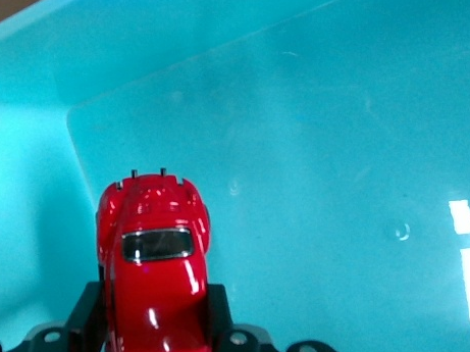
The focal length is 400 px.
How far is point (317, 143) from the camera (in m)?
0.189
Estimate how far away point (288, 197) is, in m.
0.198
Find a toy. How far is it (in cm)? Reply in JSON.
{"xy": [154, 299], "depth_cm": 14.1}
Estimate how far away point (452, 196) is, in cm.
17.5
